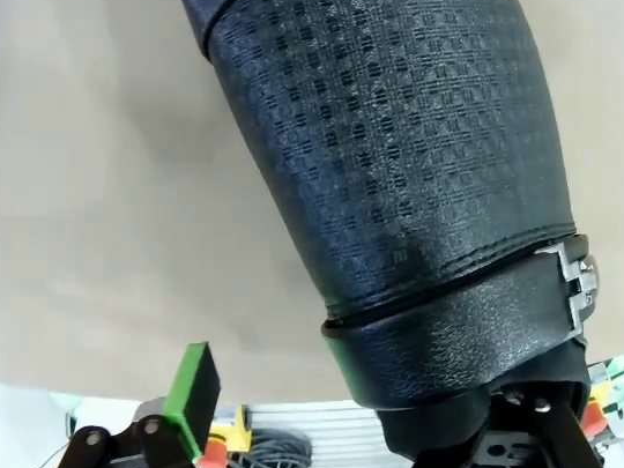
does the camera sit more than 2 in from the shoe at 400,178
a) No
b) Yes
b) Yes
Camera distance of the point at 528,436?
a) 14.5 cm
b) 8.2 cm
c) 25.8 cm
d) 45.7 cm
b) 8.2 cm
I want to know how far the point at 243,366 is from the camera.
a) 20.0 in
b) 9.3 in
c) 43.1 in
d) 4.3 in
b) 9.3 in
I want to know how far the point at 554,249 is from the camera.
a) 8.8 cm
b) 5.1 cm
a) 8.8 cm
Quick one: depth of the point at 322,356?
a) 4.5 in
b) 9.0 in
b) 9.0 in
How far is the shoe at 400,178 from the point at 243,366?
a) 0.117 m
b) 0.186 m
b) 0.186 m
